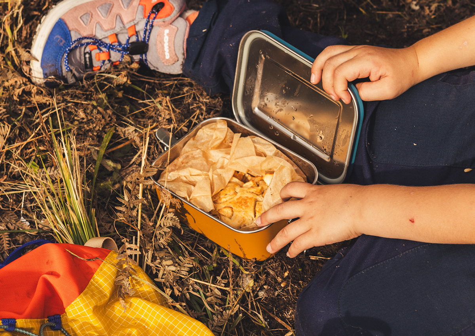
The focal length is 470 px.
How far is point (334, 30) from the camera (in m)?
0.642
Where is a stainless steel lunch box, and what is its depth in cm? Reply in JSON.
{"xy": [280, 123], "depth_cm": 50.0}
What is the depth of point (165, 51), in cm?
55.6
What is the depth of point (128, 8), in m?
0.561
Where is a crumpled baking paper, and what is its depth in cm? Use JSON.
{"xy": [222, 164], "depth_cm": 48.2}
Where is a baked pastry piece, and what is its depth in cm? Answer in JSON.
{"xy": [241, 199], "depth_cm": 45.3}
